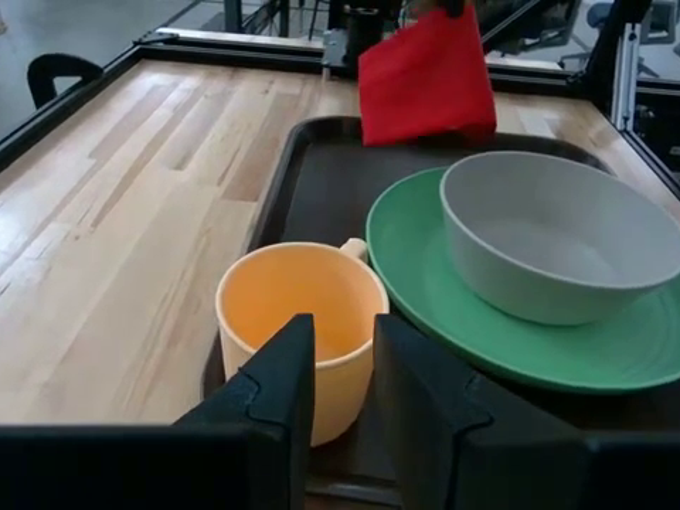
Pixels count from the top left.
<question>Which is further off, the point at (38,284) or the point at (24,184)?
[A] the point at (24,184)
[B] the point at (38,284)</question>
<answer>[A]</answer>
<question>What's the distance to the point at (514,221) from the camera position?
[A] 13cm
[B] 23cm
[C] 42cm</question>
<answer>[C]</answer>
<question>Compute the depth of the point at (366,480) in camera coordinates.
[A] 41cm
[B] 69cm
[C] 25cm</question>
<answer>[C]</answer>
<question>whether the point at (422,206) is farther from the viewer than the point at (114,258)
[A] Yes
[B] No</question>
<answer>[A]</answer>
<question>how about the point at (208,218), is it farther than 22cm from the camera
[A] Yes
[B] No</question>
<answer>[A]</answer>
